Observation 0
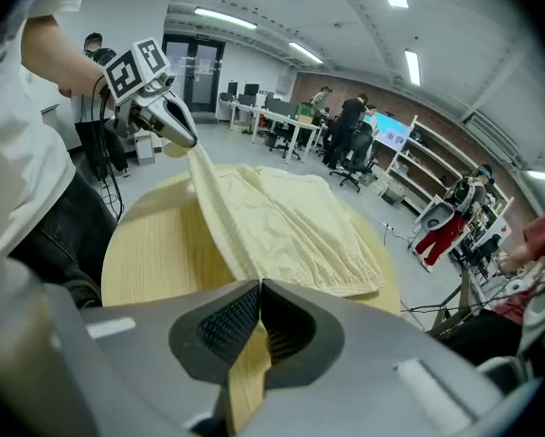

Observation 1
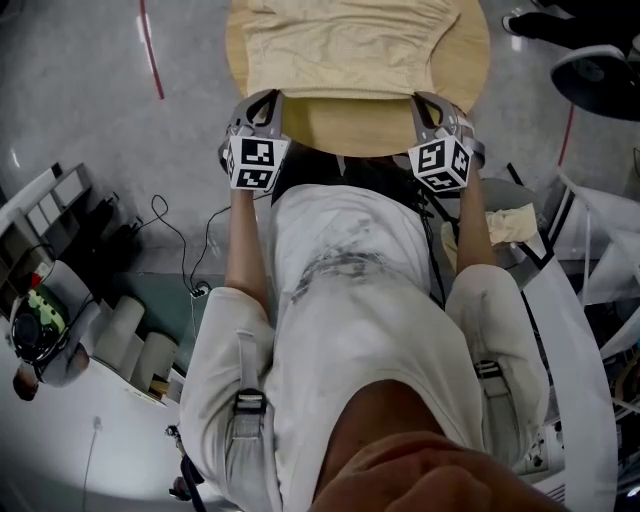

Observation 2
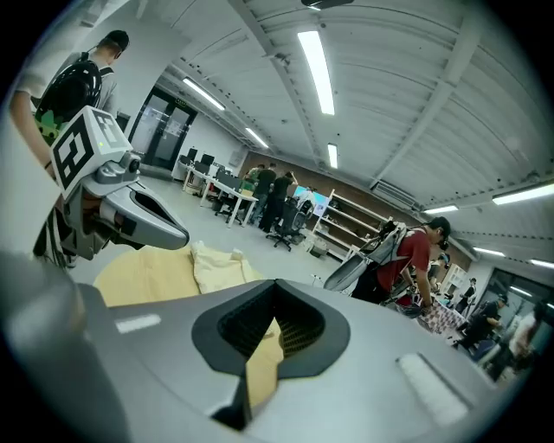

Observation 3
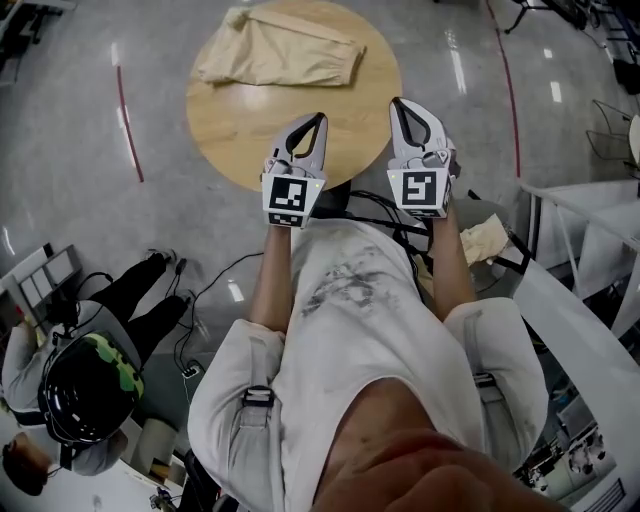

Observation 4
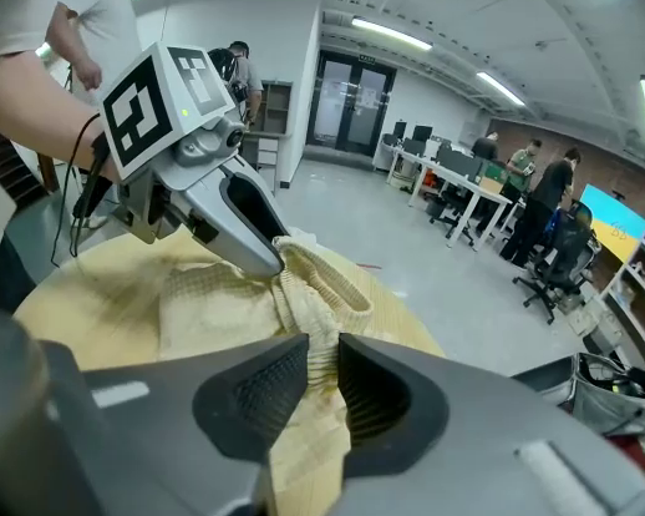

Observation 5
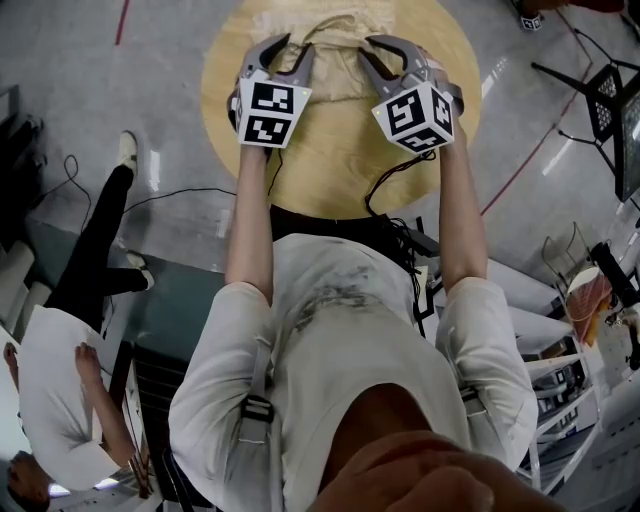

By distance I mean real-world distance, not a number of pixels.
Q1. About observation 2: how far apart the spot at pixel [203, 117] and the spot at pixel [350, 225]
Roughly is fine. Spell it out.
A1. Seven hundred thirteen centimetres

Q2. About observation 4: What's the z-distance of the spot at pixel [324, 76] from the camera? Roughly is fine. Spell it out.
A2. Three hundred fifty-eight centimetres

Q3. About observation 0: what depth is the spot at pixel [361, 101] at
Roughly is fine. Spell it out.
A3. Two hundred fourteen centimetres

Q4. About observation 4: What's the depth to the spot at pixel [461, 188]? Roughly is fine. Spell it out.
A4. Two hundred thirty-six centimetres

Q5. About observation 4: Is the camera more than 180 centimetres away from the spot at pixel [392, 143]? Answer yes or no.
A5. Yes

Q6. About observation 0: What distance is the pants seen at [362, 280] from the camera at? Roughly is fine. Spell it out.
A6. Twenty-four centimetres

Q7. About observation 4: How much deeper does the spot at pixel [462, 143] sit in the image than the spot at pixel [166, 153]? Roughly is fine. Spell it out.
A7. Four hundred nineteen centimetres

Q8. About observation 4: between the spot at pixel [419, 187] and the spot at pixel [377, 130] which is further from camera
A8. The spot at pixel [377, 130]

